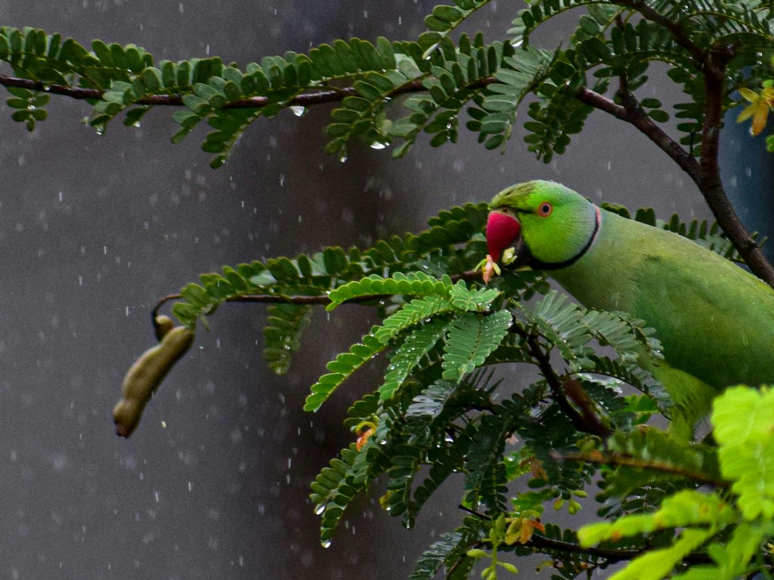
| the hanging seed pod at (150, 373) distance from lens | 916 millimeters |
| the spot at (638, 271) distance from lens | 1073 millimeters |
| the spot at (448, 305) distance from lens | 873 millimeters |
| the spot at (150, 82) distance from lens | 927 millimeters |
